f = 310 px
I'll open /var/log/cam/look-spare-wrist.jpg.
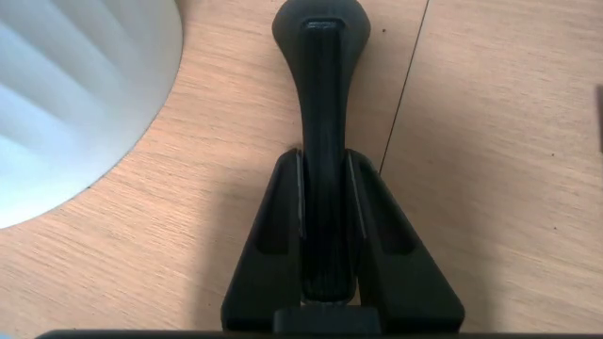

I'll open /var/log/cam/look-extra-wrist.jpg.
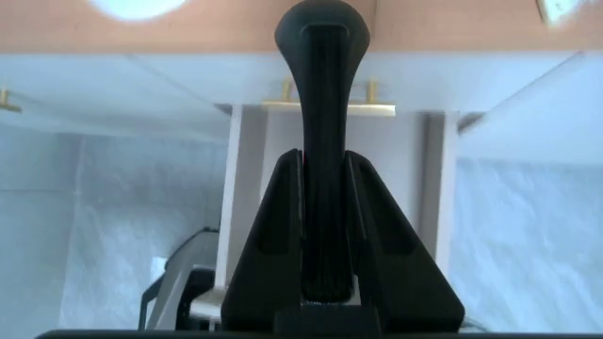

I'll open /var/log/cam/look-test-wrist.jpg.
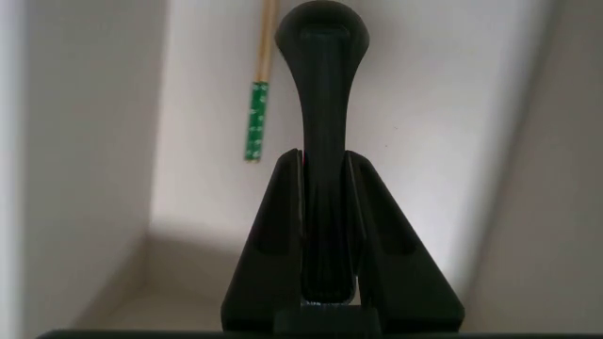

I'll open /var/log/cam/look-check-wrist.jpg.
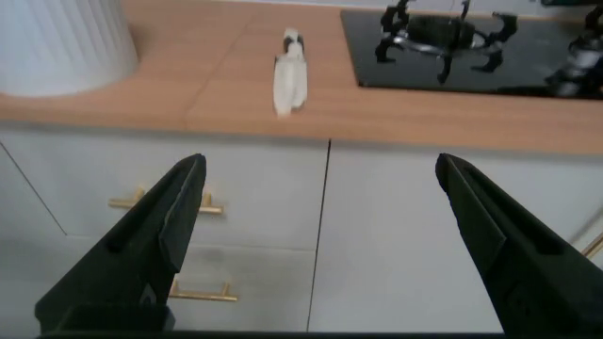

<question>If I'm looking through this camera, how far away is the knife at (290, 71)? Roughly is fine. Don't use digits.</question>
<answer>Four hundred seven millimetres.</answer>
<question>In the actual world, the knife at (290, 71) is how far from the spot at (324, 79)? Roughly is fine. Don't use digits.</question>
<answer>Fifty millimetres.</answer>
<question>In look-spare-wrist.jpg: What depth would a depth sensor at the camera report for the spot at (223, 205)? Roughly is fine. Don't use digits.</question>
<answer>One hundred fifty-seven millimetres.</answer>
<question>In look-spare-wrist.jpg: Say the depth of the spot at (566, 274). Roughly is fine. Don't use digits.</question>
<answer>One hundred thirty-five millimetres.</answer>
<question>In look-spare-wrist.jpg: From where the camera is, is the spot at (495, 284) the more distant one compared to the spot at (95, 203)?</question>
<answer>No.</answer>
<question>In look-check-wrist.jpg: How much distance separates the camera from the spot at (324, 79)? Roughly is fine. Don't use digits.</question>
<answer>Four hundred twenty-five millimetres.</answer>
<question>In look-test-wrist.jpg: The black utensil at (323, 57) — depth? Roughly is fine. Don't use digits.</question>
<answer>One hundred thirty-six millimetres.</answer>
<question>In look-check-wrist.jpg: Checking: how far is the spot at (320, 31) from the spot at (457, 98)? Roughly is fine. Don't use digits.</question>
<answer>Three hundred fourteen millimetres.</answer>
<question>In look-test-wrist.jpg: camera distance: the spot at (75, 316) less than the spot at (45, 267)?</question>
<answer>No.</answer>
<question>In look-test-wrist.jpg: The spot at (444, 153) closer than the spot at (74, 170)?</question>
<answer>No.</answer>
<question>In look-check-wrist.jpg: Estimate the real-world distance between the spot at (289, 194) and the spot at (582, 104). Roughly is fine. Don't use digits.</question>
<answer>Four hundred sixteen millimetres.</answer>
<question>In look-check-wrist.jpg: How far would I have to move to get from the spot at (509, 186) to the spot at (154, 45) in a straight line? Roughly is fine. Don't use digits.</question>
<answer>Five hundred seventy-six millimetres.</answer>
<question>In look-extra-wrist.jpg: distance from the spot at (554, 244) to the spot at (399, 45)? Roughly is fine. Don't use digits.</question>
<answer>Nine hundred ninety-one millimetres.</answer>
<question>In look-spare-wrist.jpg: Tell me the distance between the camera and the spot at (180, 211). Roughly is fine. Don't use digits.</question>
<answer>One hundred fifty-four millimetres.</answer>
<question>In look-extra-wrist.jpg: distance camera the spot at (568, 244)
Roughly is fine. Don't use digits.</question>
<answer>Eight hundred ninety-four millimetres.</answer>
